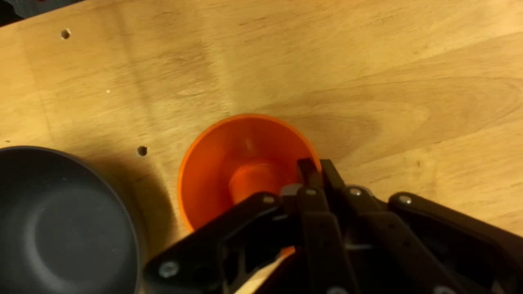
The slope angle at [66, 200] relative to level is 3 deg.
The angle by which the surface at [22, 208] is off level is 42 deg.
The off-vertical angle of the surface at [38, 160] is 24 deg.
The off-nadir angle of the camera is 3 deg.
